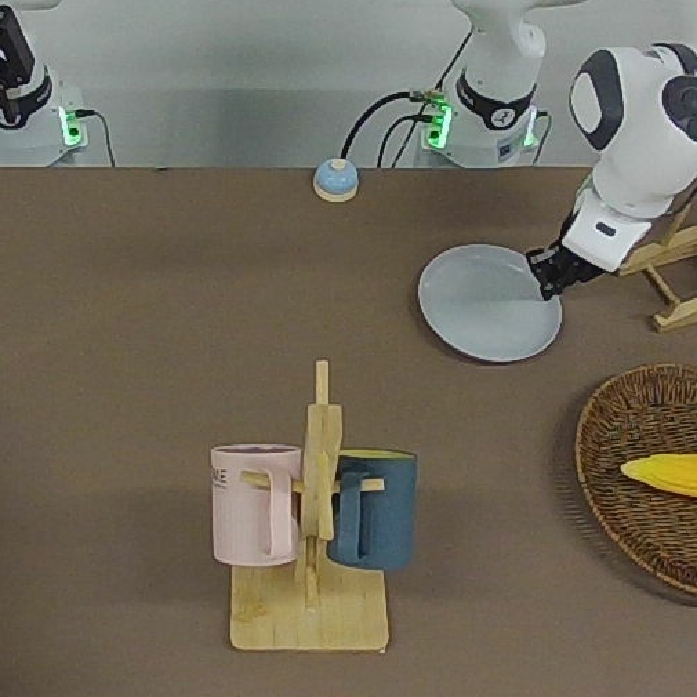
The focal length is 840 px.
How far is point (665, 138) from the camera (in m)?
0.82
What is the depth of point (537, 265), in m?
1.03
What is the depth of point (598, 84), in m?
0.88
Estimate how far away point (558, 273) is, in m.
1.06
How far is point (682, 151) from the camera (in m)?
0.82
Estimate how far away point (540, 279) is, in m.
1.05
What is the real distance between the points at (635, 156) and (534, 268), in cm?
21.2
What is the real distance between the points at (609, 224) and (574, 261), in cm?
11.4
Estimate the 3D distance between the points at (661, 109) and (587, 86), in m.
0.11
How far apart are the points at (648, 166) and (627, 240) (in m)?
0.10
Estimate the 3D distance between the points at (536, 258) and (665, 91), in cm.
26.8
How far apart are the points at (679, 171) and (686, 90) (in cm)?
7.8
